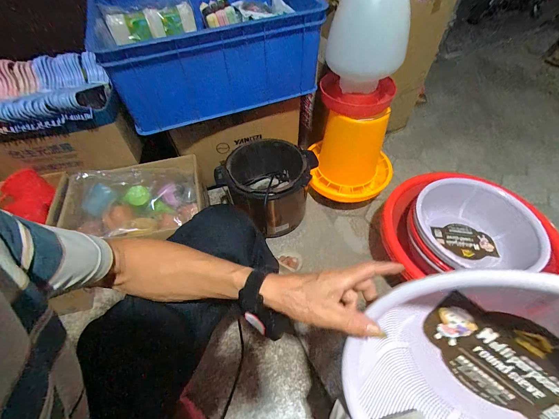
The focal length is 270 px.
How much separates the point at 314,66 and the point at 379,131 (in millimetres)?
325

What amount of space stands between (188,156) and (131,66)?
0.376m

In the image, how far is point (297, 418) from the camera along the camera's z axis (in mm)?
688

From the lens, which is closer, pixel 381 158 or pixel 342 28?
pixel 342 28

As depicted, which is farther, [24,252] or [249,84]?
[249,84]

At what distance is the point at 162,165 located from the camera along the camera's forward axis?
94.4cm

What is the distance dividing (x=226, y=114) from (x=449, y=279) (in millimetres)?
745

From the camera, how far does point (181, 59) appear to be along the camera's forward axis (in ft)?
2.086

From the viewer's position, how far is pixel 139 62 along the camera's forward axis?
0.602 metres

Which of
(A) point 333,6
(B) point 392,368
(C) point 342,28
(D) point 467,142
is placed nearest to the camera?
(B) point 392,368

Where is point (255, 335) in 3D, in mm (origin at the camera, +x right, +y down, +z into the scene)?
(-70, 377, 799)

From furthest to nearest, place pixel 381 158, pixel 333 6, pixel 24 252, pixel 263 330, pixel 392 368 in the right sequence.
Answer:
1. pixel 381 158
2. pixel 333 6
3. pixel 392 368
4. pixel 263 330
5. pixel 24 252

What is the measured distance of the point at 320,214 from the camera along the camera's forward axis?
3.490 feet

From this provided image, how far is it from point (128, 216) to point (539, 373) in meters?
1.018

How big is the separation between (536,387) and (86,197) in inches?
44.26

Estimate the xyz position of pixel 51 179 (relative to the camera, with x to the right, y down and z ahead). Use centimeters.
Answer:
(-73.5, -9.6, 86.5)

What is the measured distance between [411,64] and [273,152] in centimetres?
74.2

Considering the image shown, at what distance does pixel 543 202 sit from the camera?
43.55 inches

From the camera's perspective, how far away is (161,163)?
3.092 feet

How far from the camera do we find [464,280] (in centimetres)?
25.9

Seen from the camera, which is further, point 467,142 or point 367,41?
point 467,142

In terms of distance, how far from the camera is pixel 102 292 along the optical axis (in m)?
0.878

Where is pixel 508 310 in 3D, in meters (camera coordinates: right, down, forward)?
(0.290, 0.127, 0.340)
